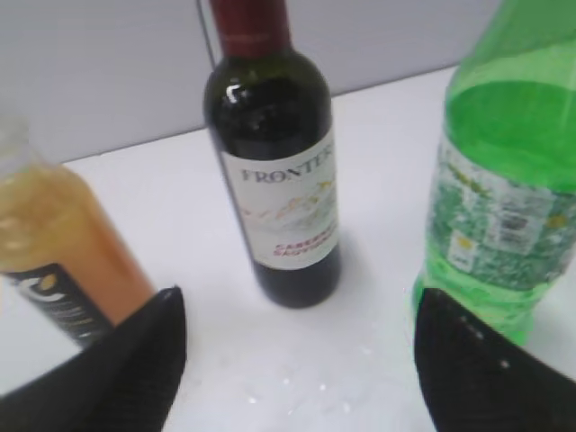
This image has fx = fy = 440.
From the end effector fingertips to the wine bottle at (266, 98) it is 10 cm.
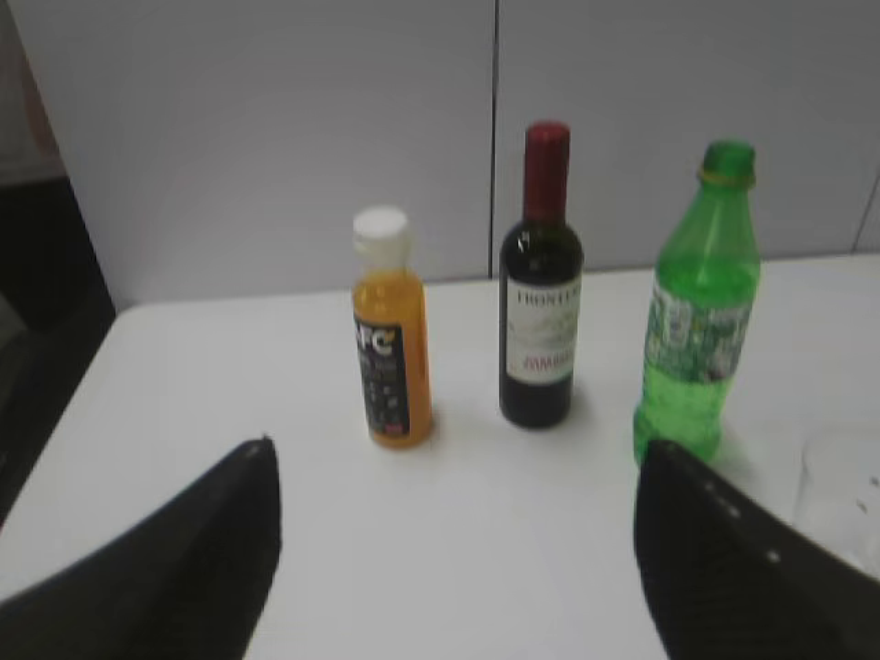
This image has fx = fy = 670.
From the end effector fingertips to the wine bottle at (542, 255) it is 36 cm.
